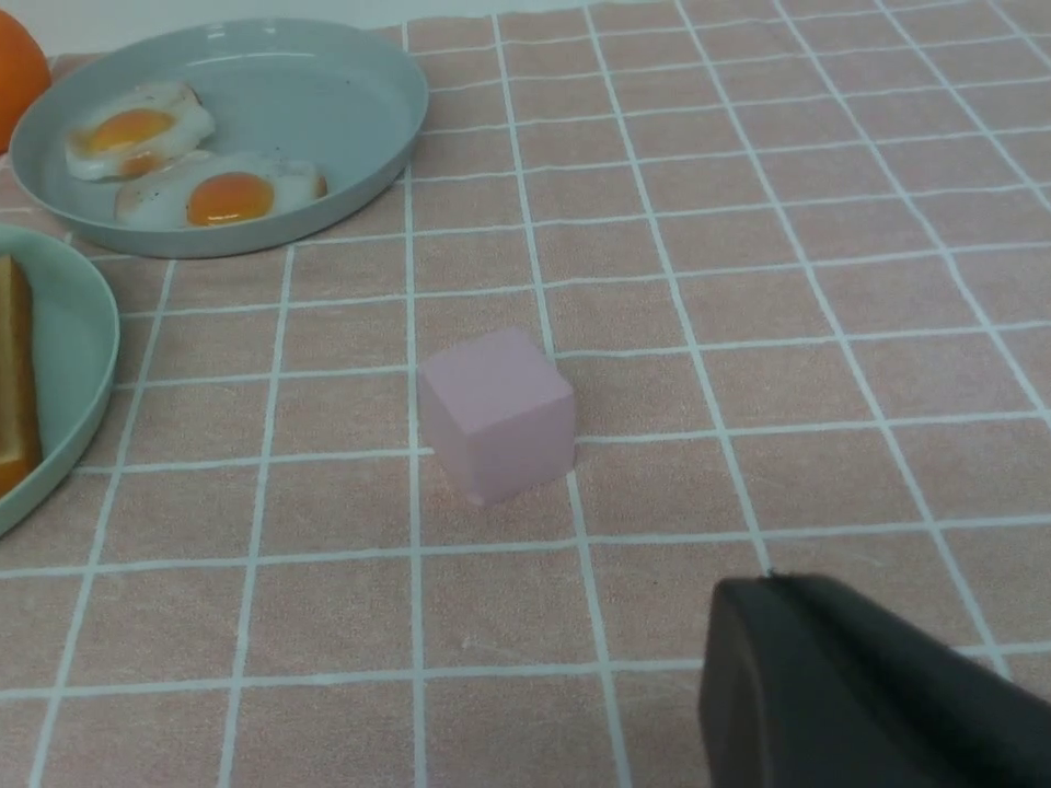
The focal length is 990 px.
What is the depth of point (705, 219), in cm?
38.7
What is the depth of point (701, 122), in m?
0.439
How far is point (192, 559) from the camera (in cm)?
29.2
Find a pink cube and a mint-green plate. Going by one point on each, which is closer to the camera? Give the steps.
Pink cube: pixel (498, 413), depth ≈ 27.4 cm
Mint-green plate: pixel (76, 349), depth ≈ 35.8 cm
Depths: 27.4 < 35.8
Closer to the camera: pink cube
